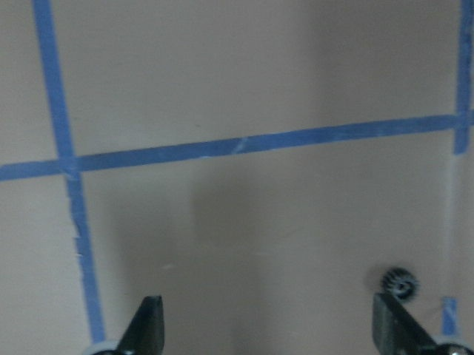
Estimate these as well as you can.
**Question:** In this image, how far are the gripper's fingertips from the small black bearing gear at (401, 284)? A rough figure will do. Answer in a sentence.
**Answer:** From the end effector fingertips to the small black bearing gear at (401, 284) it is 13 centimeters.

